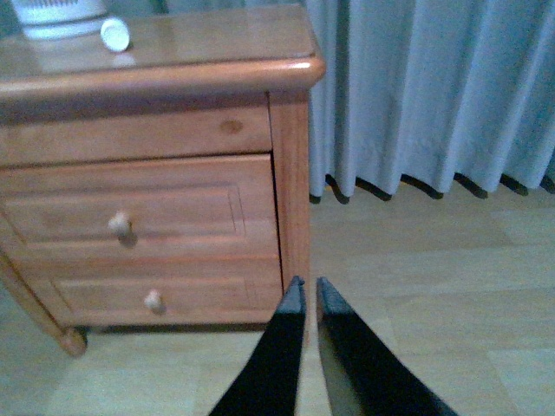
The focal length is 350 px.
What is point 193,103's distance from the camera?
0.34 metres

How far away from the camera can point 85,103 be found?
340 mm

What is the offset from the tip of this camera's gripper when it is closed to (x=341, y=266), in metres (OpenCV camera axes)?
(0.138, 0.102, 0.693)

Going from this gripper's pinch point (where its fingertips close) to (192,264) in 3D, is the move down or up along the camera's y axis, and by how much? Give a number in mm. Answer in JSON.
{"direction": "down", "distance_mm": 51}

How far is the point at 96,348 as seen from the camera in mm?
665

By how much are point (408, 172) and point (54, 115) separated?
2.868 ft

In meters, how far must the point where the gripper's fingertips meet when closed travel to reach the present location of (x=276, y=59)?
0.26

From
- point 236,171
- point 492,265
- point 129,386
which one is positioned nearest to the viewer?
point 236,171

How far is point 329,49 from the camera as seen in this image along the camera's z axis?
2.516ft

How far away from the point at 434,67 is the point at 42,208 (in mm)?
814

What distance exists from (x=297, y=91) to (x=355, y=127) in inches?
21.74

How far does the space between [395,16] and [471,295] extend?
607 mm

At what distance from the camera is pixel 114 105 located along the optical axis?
0.34m

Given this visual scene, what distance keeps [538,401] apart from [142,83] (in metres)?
0.72

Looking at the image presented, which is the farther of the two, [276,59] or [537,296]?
[537,296]

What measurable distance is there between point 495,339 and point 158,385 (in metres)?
0.61

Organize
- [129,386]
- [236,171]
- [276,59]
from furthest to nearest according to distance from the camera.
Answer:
[129,386] → [236,171] → [276,59]

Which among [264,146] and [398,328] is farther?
[398,328]

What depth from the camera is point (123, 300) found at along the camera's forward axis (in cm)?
53.6

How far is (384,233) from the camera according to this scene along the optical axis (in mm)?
876

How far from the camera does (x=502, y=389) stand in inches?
21.98

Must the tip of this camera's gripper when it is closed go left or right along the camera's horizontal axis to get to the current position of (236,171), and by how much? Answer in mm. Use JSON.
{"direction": "left", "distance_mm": 55}

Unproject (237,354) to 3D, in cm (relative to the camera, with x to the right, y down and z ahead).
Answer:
(-0.8, 2.8, 6.7)

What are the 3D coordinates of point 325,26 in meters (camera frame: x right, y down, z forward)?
(0.103, -0.399, 0.737)

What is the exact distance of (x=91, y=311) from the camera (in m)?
0.56

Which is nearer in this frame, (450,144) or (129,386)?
(129,386)

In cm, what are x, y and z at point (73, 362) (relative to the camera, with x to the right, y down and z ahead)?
(-38.6, 28.4, 64.5)
